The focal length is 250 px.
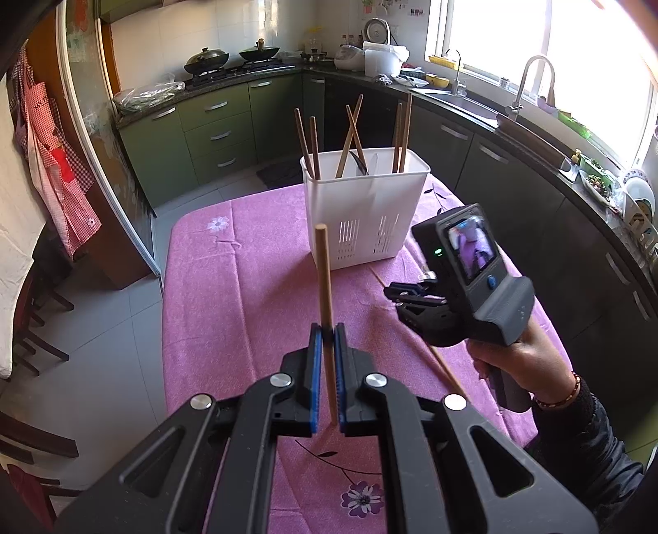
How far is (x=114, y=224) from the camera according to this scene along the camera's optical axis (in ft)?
2.881

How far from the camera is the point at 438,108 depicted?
785mm

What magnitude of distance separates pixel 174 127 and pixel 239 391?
164.5 cm

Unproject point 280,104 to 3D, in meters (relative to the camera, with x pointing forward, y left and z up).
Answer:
(1.502, 0.322, 1.174)

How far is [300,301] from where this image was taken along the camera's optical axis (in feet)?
1.124

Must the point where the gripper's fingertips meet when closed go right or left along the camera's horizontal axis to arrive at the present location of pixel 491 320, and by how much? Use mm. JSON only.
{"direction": "right", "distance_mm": 129}

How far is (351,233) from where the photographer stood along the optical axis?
31.8cm

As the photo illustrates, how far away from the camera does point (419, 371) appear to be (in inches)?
11.09

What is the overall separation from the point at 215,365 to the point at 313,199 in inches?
9.23

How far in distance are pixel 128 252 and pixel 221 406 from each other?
1400 millimetres

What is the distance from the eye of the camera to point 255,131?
156.7 centimetres

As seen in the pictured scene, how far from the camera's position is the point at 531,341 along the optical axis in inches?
6.52

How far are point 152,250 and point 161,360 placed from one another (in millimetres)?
703

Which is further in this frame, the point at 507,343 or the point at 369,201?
the point at 369,201

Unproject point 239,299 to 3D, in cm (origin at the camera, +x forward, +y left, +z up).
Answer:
(34.3, 12.3, -4.2)

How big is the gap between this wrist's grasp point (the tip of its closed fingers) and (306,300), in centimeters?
21.5

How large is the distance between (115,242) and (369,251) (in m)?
1.272

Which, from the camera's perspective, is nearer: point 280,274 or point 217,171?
point 280,274

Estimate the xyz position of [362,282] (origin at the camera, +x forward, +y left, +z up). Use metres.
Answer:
(0.362, -0.053, -0.018)

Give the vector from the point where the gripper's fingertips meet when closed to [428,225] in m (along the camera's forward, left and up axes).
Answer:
(0.056, -0.081, 0.070)

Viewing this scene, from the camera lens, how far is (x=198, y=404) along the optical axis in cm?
6.5

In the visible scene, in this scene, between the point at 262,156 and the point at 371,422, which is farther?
the point at 262,156

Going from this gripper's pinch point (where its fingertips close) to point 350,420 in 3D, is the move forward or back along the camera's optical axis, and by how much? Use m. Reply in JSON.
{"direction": "back", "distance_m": 0.065}

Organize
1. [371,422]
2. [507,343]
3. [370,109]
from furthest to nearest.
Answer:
[370,109]
[507,343]
[371,422]

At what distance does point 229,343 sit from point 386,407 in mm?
281

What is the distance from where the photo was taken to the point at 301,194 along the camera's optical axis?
1.601 ft

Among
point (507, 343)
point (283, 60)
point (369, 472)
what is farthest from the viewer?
point (283, 60)
